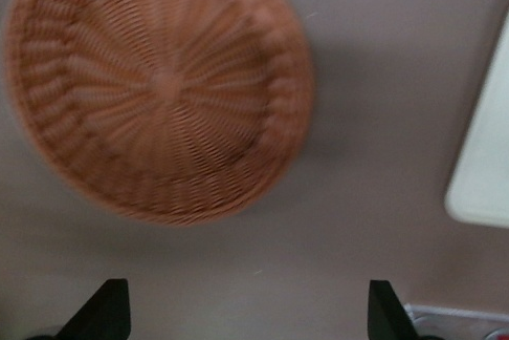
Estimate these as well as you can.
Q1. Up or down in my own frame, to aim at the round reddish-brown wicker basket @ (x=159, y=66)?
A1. Up in the wrist-cam view.

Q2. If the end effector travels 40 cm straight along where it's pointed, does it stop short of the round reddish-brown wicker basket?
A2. no

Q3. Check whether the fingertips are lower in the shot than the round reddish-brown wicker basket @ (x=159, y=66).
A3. Yes.

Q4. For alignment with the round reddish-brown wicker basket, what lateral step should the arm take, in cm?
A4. Probably 11.4 cm left.

